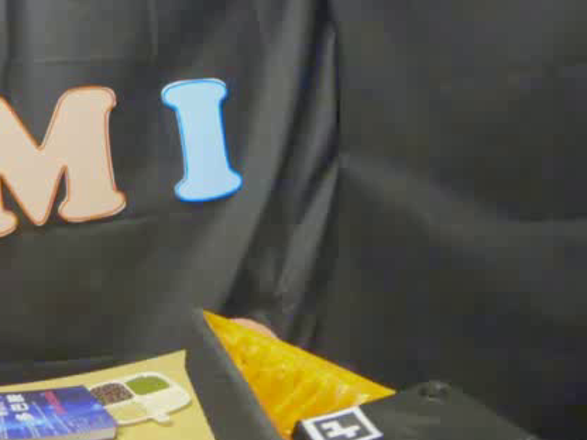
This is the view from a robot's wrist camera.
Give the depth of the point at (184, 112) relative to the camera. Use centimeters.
105.6cm.
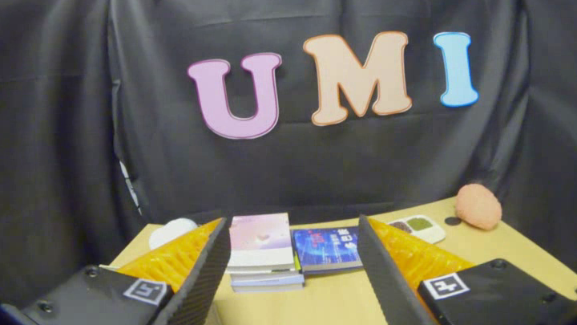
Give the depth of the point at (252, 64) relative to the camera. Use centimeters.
79.5cm.
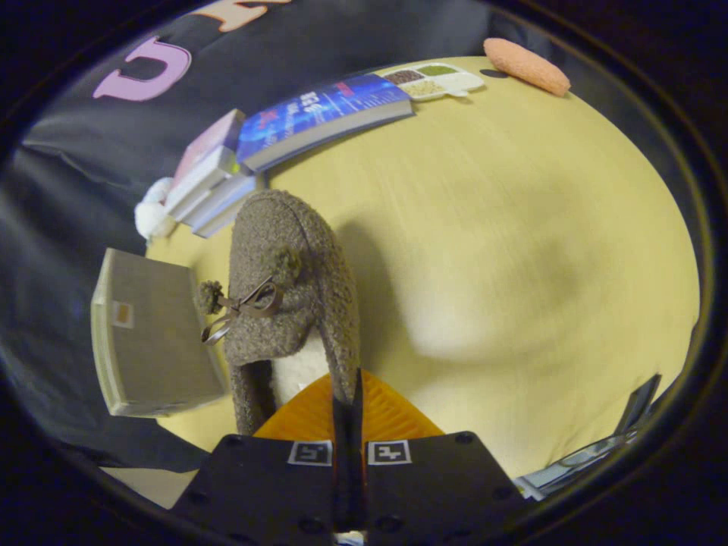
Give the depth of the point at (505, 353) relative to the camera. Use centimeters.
18.8cm.
